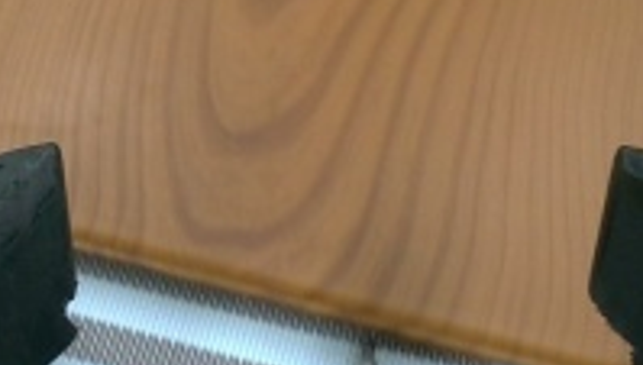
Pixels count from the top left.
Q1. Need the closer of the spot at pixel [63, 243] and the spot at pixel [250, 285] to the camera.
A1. the spot at pixel [63, 243]

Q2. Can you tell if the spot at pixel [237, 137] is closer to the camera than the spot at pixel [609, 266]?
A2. no

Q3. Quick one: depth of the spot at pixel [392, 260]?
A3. 19.2 cm

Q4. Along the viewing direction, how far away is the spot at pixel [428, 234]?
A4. 19.5 cm

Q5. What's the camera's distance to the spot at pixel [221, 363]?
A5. 18.3 cm

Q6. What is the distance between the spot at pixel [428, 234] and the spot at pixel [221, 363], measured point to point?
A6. 6.6 cm

